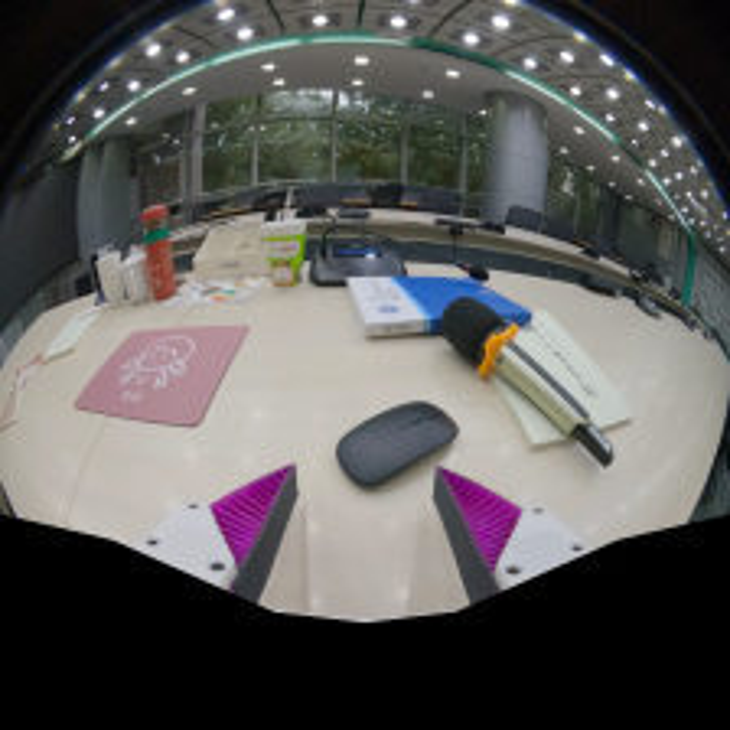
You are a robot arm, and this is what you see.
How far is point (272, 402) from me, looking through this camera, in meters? 0.284 m.
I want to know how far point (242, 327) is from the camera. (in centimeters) 41.0 cm.
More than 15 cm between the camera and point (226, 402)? Yes.
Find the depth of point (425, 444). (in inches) 9.0 in.
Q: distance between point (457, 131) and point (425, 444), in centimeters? 604.7 cm.
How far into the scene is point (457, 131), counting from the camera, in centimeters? 384.3 cm.
